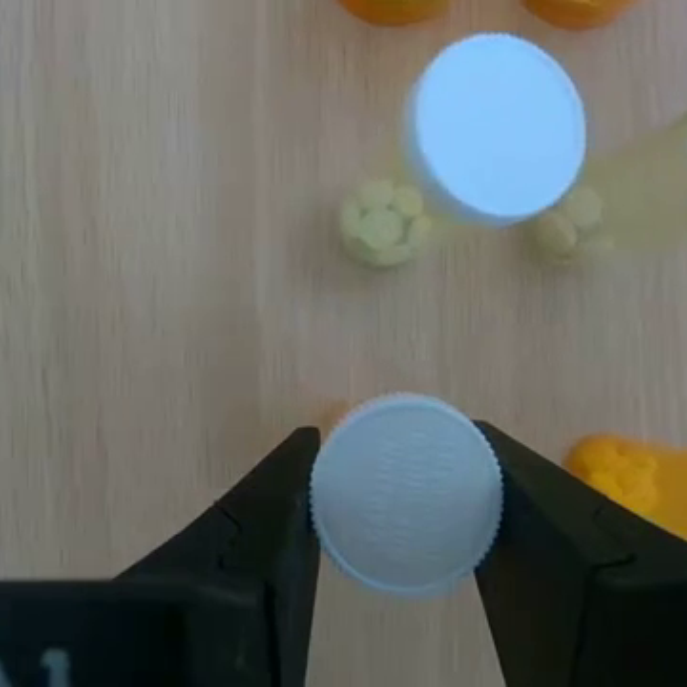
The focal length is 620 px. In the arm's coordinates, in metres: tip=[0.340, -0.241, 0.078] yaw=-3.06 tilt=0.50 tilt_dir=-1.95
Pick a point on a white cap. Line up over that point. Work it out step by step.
White cap: at (407, 491)
Where the gripper would land: (385, 452)
Offset right in the picture ≈ -0.005 m (measured parallel to the ground, though from here the point appears right of the landing spot)
Offset up in the picture ≈ -0.004 m
Picture right, in the arm's axes = (cos(yaw), sin(yaw)) = (cos(-3.06), sin(-3.06)) = (-0.997, -0.082)
Picture up, in the arm's axes = (-sin(yaw), cos(yaw)) = (0.082, -0.997)
Move = offset right × picture right + offset up × picture up = -0.005 × (-0.997, -0.082) + (-0.004) × (0.082, -0.997) = (0.005, 0.004) m
New position = tip + move = (0.340, -0.241) + (0.005, 0.004) = (0.345, -0.237) m
Length of the move = √(0.005² + 0.004²) = 0.006 m
Lined up before the move (within 0.02 m)? 0.006 < 0.02, so yes
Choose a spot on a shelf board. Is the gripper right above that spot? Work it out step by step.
Shelf board: at (88, 287)
Where the gripper would land: (385, 452)
Offset right in the picture ≈ -0.054 m
Offset up in the picture ≈ 0.034 m
Picture right, in the arm's axes = (cos(yaw), sin(yaw)) = (cos(-3.06), sin(-3.06)) = (-0.997, -0.082)
Picture up, in the arm's axes = (-sin(yaw), cos(yaw)) = (0.082, -0.997)
Move = offset right × picture right + offset up × picture up = -0.054 × (-0.997, -0.082) + 0.034 × (0.082, -0.997) = (0.057, -0.029) m
New position = tip + move = (0.340, -0.241) + (0.057, -0.029) = (0.397, -0.270) m
Length of the move = √(0.057² + (-0.029)²) = 0.064 m
Lined up (within 0.02 m)? 0.064 ≥ 0.02, so no
